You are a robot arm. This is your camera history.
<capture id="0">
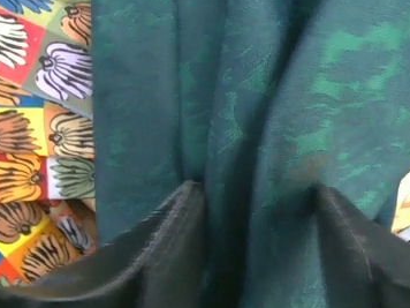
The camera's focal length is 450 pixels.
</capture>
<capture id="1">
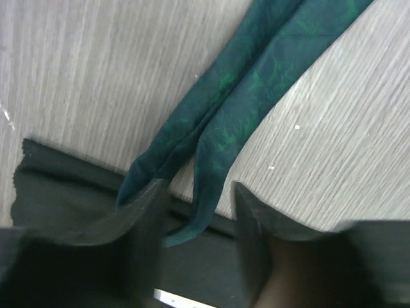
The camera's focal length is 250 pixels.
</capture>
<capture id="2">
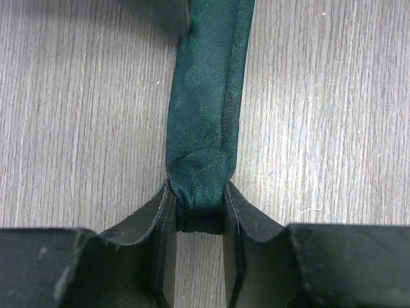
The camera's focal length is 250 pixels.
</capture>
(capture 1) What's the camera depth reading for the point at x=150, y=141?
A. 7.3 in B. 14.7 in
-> A.
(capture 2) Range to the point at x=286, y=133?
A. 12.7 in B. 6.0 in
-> B.
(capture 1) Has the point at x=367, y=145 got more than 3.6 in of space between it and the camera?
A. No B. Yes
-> B.
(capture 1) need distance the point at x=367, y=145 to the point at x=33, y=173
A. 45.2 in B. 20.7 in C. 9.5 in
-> C.
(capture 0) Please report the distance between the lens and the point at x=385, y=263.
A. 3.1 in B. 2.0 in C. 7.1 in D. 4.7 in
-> A.
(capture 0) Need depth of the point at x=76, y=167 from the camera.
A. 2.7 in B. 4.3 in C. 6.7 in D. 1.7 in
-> C.
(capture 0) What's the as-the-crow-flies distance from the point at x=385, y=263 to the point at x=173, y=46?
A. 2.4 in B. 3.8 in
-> B.
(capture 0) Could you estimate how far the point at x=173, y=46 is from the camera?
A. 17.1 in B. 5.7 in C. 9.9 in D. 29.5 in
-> B.
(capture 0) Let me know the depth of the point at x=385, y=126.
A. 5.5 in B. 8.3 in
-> A.
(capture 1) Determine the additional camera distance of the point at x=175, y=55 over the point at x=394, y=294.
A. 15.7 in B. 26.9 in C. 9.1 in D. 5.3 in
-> D.
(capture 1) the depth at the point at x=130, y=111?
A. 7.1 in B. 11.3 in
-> A.
